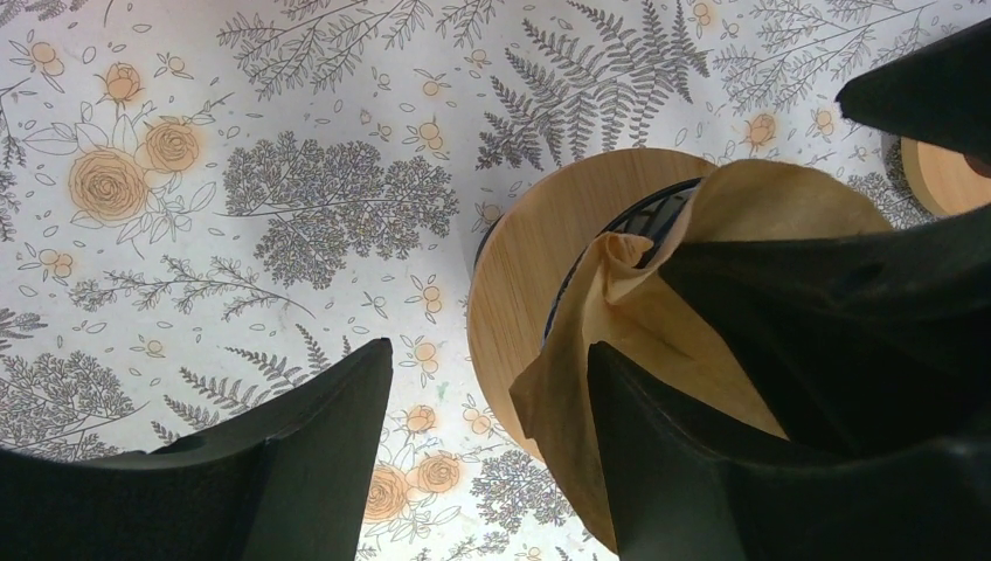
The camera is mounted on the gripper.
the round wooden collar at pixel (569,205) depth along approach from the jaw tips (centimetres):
5
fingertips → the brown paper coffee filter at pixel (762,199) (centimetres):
8
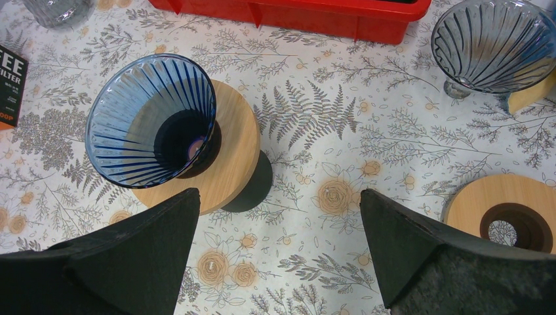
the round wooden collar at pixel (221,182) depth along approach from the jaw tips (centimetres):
5
